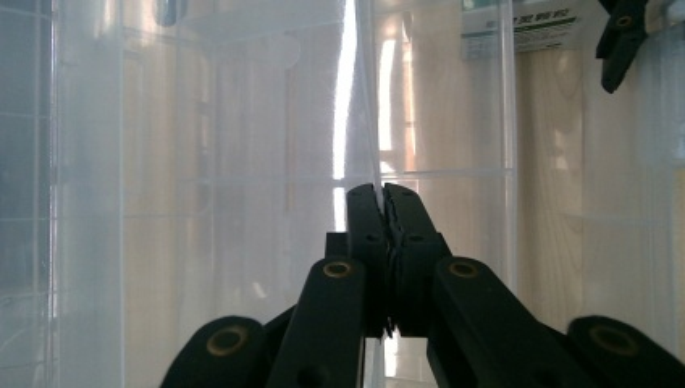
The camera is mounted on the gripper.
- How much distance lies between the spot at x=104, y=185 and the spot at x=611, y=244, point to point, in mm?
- 451 mm
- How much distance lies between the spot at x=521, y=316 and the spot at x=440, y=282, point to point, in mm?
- 16 mm
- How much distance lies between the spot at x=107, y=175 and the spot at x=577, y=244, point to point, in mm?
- 429 mm
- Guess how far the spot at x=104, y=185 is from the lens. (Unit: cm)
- It's about 35.6 cm away.
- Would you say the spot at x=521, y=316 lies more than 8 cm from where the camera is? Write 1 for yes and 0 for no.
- 0
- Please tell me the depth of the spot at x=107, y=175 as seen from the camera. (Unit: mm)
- Estimated at 356 mm.
